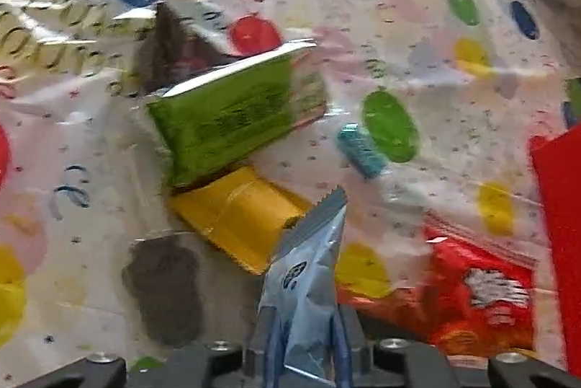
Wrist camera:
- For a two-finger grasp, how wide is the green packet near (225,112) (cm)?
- Looks like 4.6 centimetres.
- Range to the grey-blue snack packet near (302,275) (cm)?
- 14.5 centimetres from the camera.
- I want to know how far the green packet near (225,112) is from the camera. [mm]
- Depth: 258 millimetres.
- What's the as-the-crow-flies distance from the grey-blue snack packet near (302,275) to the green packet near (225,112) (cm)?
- About 13.4 centimetres, straight-line.
